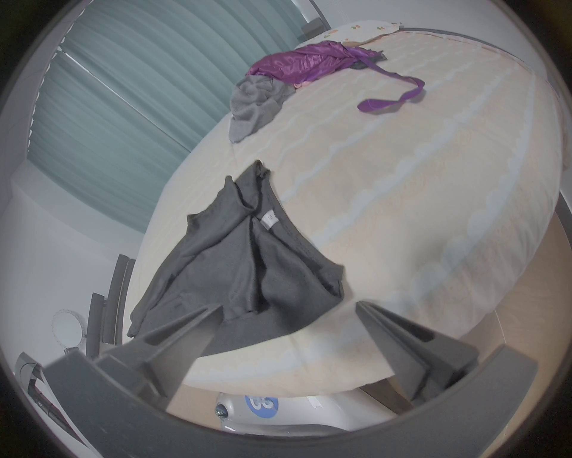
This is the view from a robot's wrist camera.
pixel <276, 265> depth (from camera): 0.13 m
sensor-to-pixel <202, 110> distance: 1.12 m
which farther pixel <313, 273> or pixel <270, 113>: pixel <270, 113>
